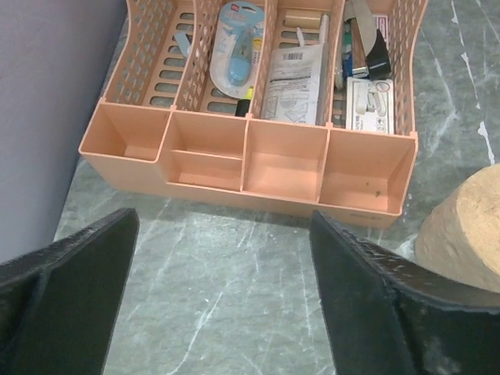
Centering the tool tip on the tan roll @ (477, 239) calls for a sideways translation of 0.185 m right.
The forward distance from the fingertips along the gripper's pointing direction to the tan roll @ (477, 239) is 0.063 m.
